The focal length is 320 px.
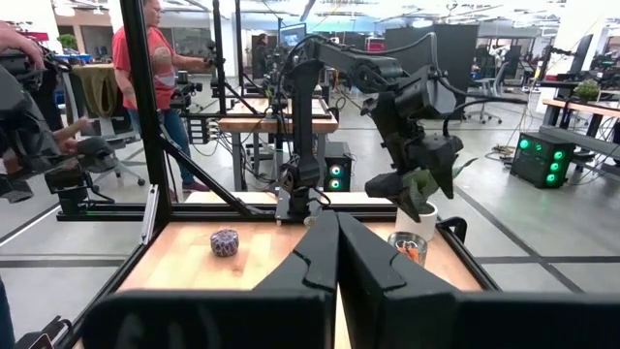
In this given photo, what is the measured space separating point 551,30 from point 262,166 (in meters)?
4.954

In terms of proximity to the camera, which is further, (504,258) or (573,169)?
(573,169)

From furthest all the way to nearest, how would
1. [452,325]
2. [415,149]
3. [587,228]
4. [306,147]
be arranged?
[587,228]
[306,147]
[415,149]
[452,325]

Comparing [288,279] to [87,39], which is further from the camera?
[87,39]

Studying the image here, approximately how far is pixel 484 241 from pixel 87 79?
343.5 centimetres

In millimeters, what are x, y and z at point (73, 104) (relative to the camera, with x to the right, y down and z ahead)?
(-2079, -608, 2758)

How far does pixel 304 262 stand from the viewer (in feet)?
0.229

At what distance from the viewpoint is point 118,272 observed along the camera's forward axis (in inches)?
25.18

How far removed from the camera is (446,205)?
2.830m

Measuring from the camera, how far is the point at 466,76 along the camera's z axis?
5003 mm

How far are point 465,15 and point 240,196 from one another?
539.6 centimetres

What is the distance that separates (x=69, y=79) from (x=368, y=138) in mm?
3581

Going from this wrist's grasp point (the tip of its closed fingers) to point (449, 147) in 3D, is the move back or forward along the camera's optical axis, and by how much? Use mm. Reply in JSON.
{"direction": "forward", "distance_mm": 389}

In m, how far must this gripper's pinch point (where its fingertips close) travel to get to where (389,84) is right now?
0.433

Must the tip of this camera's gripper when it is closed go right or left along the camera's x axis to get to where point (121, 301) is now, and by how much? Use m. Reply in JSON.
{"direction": "left", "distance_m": 0.031}

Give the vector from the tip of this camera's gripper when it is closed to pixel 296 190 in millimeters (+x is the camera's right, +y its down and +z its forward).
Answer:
(-40, 27, 714)

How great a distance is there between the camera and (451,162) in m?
0.537

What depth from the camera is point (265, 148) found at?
136.81 inches

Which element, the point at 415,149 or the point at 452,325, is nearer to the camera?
the point at 452,325

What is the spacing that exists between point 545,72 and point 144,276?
4497 millimetres

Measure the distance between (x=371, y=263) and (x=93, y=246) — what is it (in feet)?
8.447

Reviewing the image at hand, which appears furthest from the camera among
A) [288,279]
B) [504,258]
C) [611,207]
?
[611,207]

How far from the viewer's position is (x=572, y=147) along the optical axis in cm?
304.8

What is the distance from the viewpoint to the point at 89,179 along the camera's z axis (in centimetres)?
84.2

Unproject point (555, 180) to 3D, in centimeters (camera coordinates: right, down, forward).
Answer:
(252.8, 7.9, 318.3)

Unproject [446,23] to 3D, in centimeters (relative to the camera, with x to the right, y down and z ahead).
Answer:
(214.8, -232.2, 486.2)

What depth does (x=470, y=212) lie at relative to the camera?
8.823 ft
